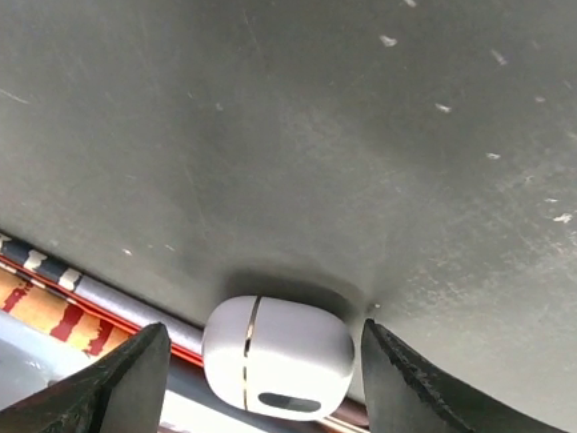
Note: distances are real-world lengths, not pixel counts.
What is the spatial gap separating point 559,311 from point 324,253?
0.196ft

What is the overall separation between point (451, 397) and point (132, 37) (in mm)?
85

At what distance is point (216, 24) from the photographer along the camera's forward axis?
0.089 m

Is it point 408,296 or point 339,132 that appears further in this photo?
point 408,296

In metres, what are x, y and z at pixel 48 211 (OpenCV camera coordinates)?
(-0.066, -0.001, 0.143)

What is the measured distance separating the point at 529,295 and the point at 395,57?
0.237 ft

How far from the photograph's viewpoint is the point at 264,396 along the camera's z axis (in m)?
0.142

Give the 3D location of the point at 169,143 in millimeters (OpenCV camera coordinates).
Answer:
(-25, -16, 113)

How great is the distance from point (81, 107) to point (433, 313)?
101 mm

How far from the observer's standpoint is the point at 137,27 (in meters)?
0.092

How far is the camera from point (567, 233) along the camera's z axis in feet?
0.354

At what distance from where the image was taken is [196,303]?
0.165 metres

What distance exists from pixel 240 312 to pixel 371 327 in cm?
3.5

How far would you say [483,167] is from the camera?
100 mm

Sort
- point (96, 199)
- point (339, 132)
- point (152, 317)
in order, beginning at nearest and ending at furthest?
1. point (339, 132)
2. point (96, 199)
3. point (152, 317)

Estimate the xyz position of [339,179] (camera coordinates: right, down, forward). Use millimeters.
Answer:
(10, -8, 110)

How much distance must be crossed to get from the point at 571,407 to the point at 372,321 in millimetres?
81

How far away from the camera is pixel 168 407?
25.2 cm

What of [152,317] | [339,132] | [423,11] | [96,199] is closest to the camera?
[423,11]

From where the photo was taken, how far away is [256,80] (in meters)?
0.096

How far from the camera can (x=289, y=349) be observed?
133 millimetres

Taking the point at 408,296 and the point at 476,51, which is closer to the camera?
the point at 476,51
